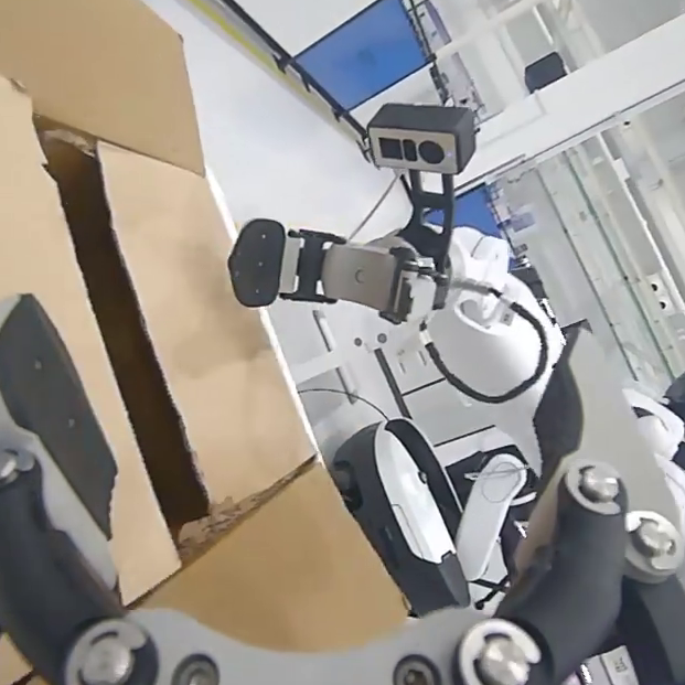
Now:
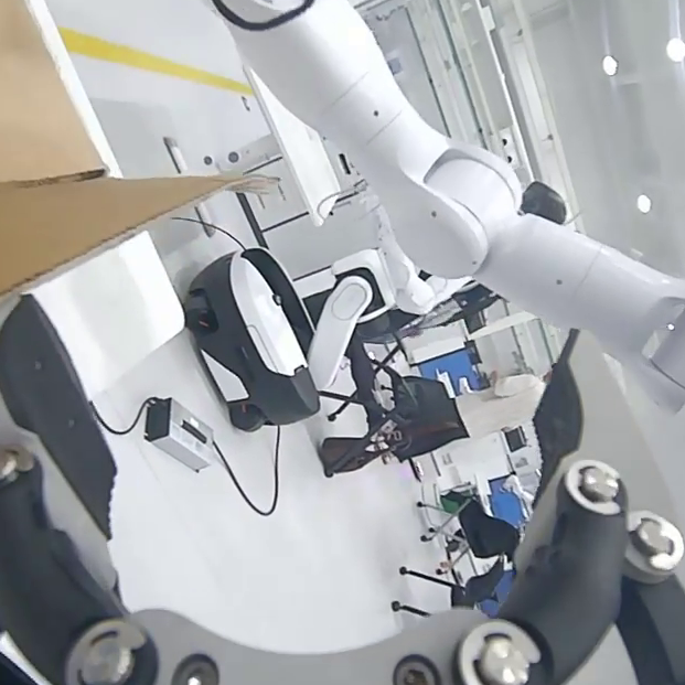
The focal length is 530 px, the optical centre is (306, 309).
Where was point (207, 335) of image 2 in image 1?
[352, 511]
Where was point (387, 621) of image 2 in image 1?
out of view
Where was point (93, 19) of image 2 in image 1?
[253, 212]
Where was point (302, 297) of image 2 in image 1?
[446, 469]
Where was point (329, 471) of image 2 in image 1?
hidden
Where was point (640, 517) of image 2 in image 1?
on the gripper
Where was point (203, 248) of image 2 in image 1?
[347, 417]
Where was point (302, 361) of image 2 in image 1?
[450, 546]
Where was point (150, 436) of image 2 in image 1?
hidden
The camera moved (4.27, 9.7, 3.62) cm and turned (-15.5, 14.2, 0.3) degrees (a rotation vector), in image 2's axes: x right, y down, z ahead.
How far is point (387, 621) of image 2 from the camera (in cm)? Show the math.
Match in image 1: out of view, so can't triangulate
Estimated depth ≈ 309.0 cm
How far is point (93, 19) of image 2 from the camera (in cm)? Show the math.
Match in image 1: (253, 212)
Lens distortion: too large to triangulate
Estimated depth ≈ 211.5 cm
